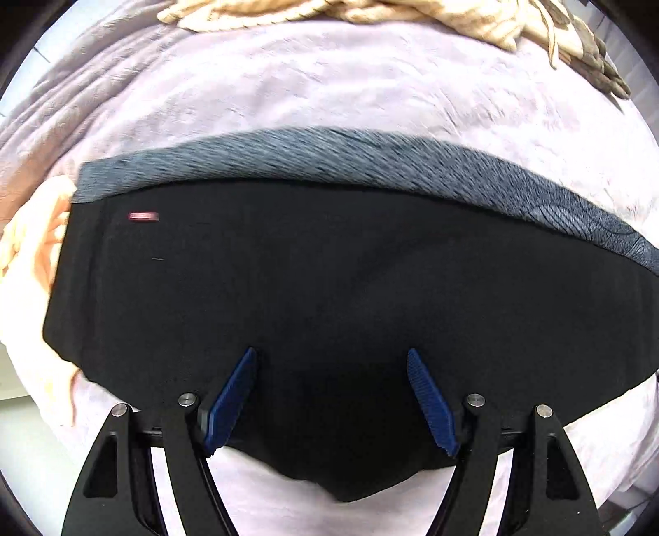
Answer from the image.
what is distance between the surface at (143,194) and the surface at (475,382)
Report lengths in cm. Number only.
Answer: 25.1
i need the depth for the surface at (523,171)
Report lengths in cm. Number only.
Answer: 13.0
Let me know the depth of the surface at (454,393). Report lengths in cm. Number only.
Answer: 7.5
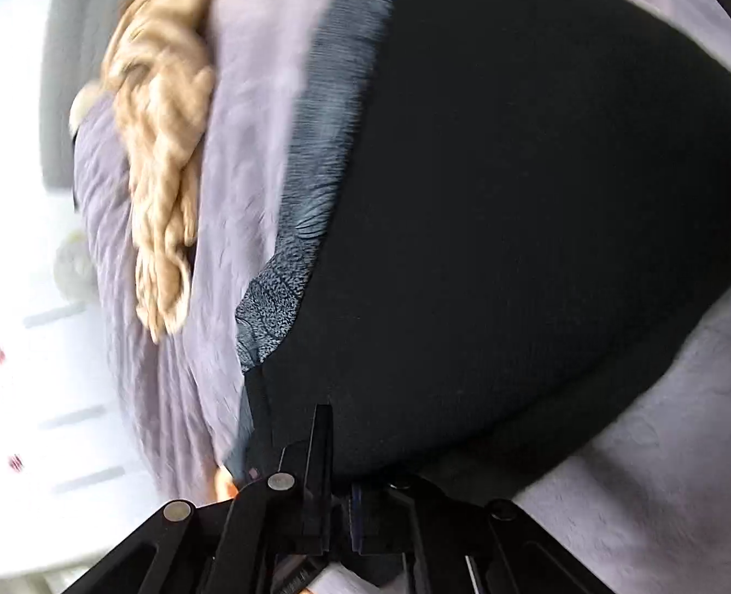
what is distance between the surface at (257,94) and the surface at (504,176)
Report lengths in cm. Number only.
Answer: 19.8
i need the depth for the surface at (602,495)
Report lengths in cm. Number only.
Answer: 8.1
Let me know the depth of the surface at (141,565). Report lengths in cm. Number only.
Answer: 4.3
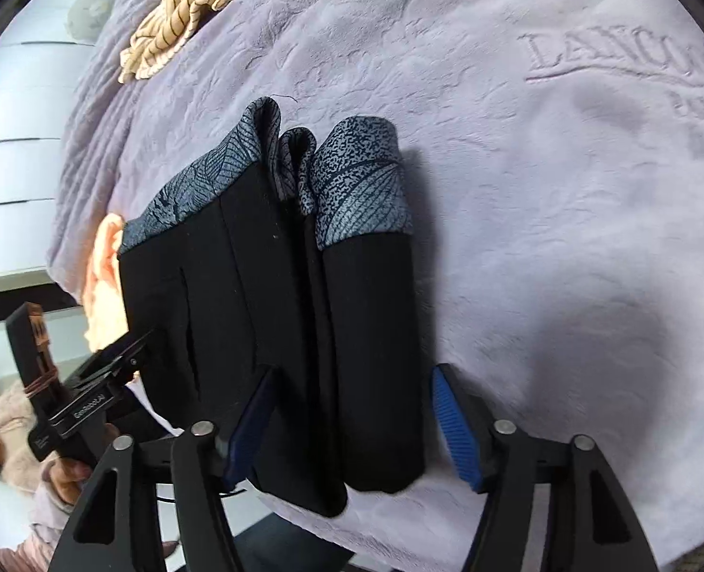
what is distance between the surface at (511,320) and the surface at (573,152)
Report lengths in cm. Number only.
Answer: 7.8
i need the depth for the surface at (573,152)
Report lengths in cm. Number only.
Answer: 8.7
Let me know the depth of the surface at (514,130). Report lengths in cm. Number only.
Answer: 10.1
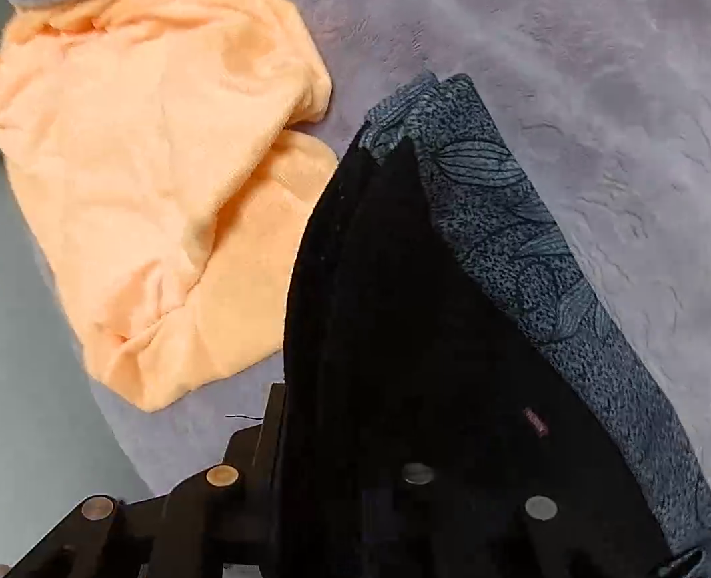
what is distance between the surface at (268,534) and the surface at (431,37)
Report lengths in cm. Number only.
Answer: 22.7
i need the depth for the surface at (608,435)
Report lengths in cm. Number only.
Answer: 16.8
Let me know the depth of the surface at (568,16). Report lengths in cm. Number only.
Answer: 16.6
